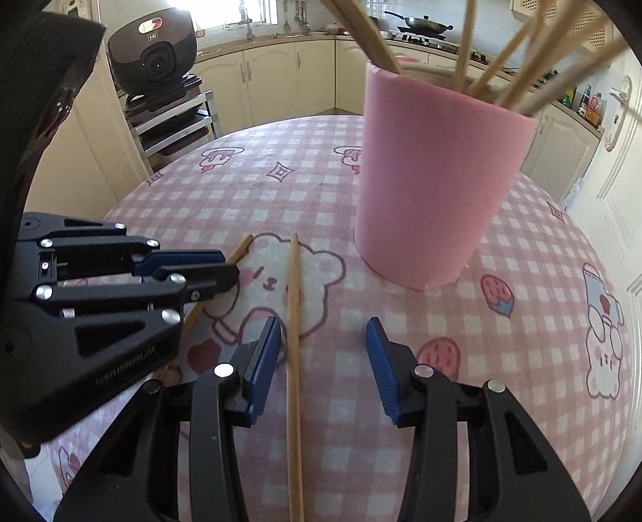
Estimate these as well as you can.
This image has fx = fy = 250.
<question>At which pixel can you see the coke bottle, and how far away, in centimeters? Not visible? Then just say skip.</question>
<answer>skip</answer>
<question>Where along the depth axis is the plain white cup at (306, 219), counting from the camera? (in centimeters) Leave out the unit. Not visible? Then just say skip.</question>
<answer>skip</answer>
<question>Locate the metal rack with one point. Not visible? Then just say skip.</question>
<answer>(175, 122)</answer>
<question>Range to the spot at pixel (206, 99)? (in centimeters) Leave out the unit.</question>
<answer>63.2</answer>
